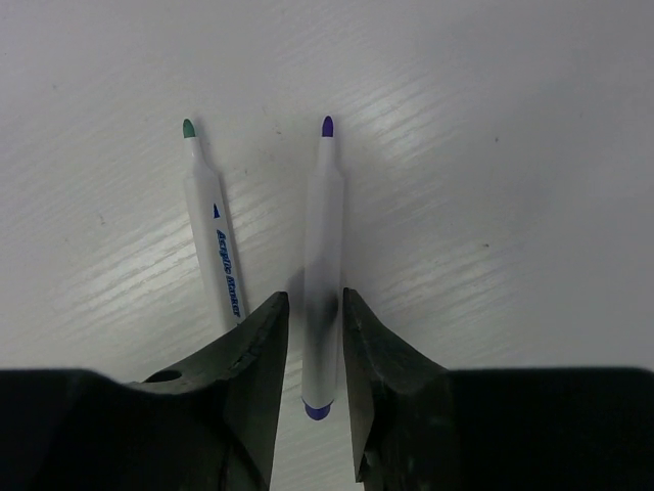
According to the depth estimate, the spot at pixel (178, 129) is 0.143 m from the camera.
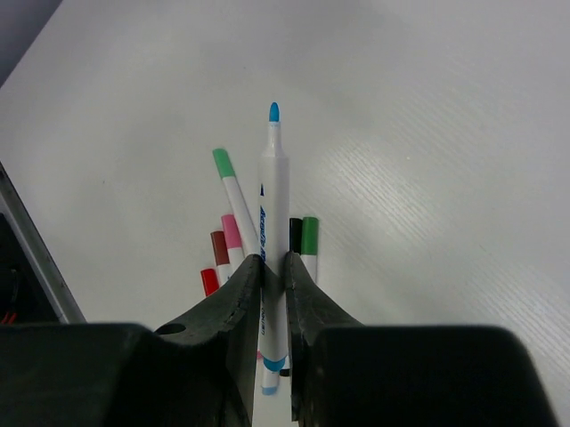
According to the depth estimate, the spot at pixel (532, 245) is 0.225 m from the camera.
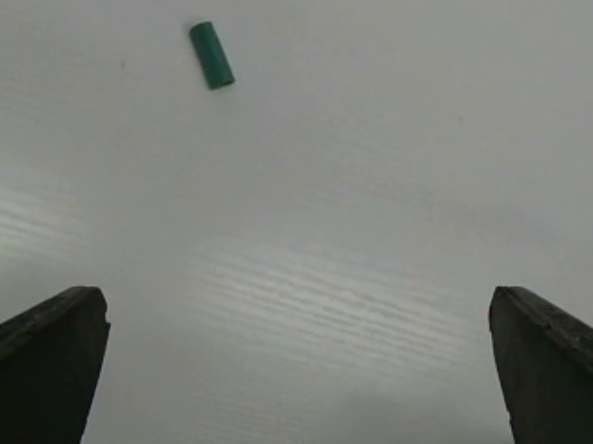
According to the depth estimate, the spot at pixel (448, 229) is 0.383 m from the camera.
